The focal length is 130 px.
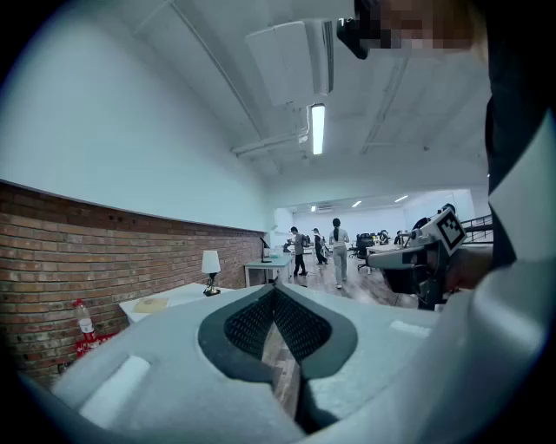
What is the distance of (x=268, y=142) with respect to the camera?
196.3 centimetres

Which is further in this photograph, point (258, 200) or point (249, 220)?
point (258, 200)

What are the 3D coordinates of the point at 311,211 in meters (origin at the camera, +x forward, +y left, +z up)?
(5.865, -1.559, 0.422)

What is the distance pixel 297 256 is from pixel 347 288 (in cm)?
174.8

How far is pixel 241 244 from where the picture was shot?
2419 mm

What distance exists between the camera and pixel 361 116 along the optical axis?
193.9 centimetres

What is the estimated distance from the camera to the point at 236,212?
2.145 meters

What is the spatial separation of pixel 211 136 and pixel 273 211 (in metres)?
2.395

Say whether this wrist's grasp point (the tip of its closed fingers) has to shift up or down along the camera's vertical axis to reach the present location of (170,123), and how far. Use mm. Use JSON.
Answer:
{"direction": "up", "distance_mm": 1034}

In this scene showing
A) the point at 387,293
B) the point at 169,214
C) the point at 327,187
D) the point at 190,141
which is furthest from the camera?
the point at 327,187

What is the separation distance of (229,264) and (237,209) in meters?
0.932

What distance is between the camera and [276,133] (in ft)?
8.172

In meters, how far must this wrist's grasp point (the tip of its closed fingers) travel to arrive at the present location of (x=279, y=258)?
2.863

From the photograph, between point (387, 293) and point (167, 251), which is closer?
point (167, 251)

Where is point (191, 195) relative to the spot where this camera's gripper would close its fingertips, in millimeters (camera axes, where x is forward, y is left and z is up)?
(1138, 926, 320)

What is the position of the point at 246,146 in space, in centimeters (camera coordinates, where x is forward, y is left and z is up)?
(202.3, 52.6, 124.9)

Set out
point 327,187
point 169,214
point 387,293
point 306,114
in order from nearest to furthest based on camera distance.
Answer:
point 169,214, point 306,114, point 387,293, point 327,187

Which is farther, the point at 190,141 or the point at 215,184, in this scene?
the point at 215,184

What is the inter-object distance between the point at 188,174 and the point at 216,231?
86.9 centimetres

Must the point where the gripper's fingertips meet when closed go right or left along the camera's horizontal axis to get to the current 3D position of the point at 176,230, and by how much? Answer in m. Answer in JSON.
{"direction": "left", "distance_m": 1.038}

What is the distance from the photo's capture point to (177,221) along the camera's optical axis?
117.3 cm

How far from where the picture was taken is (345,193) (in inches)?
124.68

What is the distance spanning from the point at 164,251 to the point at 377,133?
14.587 ft

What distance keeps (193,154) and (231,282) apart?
1.901m

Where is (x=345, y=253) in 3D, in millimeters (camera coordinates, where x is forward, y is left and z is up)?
(2905, -1639, -807)

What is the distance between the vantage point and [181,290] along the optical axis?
3.221 feet

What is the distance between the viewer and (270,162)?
315.9 cm
